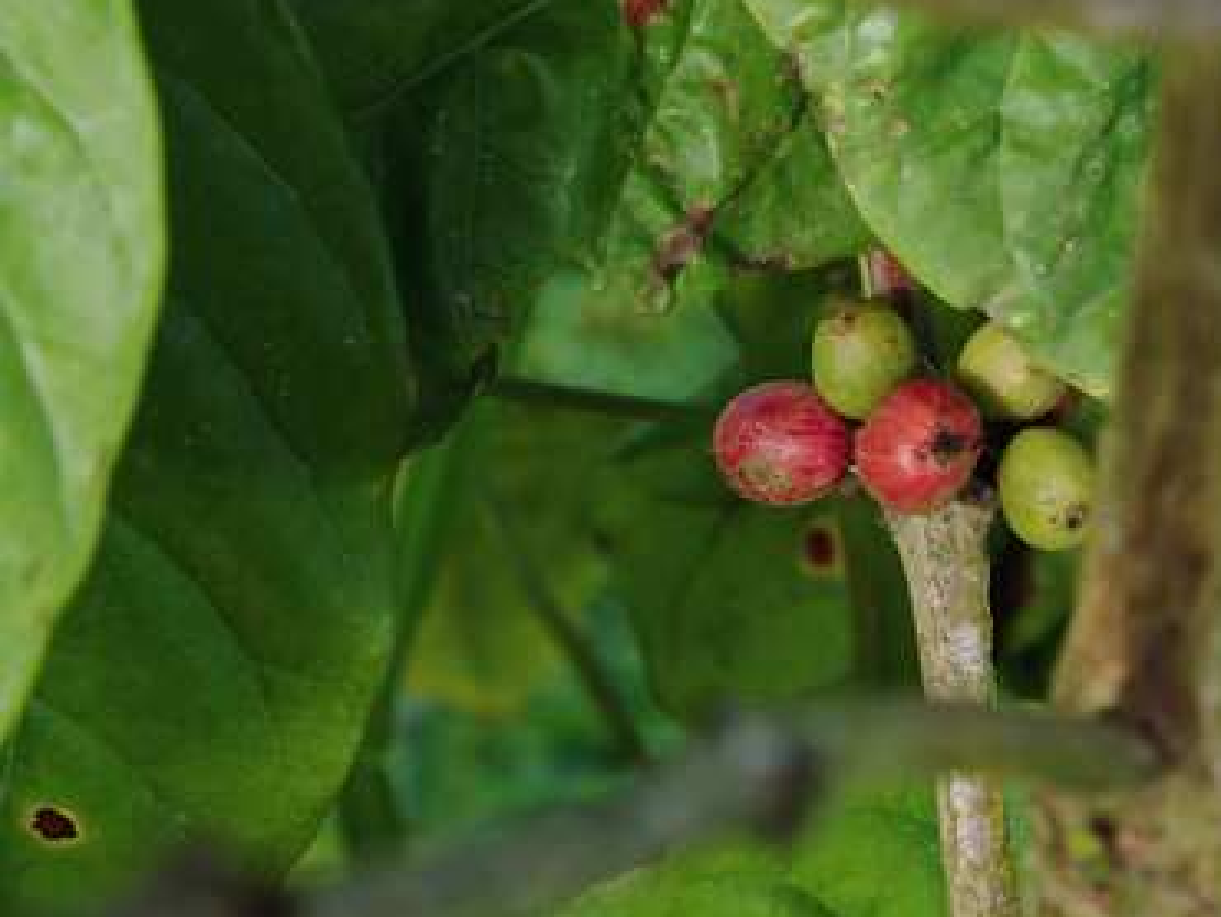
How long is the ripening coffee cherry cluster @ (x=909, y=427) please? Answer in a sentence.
The span of the ripening coffee cherry cluster @ (x=909, y=427) along its longest direction is 38 millimeters.
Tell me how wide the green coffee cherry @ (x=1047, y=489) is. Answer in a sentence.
The width of the green coffee cherry @ (x=1047, y=489) is 10 millimeters.
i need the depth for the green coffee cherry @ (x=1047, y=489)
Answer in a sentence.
The range from the camera to the green coffee cherry @ (x=1047, y=489) is 404 millimeters.
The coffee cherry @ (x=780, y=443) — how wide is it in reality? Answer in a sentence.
To grasp the coffee cherry @ (x=780, y=443), the gripper must open about 13 millimeters.
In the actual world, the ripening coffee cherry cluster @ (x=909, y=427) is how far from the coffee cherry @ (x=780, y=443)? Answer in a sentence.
Measured in 3D, the distance from the ripening coffee cherry cluster @ (x=909, y=427) to the coffee cherry @ (x=780, y=443) is 23 millimeters.
